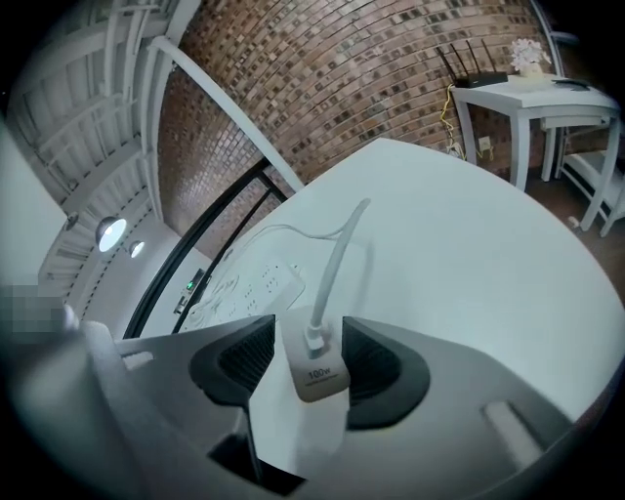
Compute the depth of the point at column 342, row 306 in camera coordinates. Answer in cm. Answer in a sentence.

In camera coordinates, the point at column 342, row 306 has a depth of 13 centimeters.

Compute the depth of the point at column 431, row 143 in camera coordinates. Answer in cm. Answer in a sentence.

In camera coordinates, the point at column 431, row 143 has a depth of 64 centimeters.

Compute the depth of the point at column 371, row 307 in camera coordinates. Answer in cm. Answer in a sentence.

In camera coordinates, the point at column 371, row 307 has a depth of 12 centimeters.

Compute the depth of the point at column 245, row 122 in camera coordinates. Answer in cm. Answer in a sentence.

In camera coordinates, the point at column 245, row 122 has a depth of 78 centimeters.

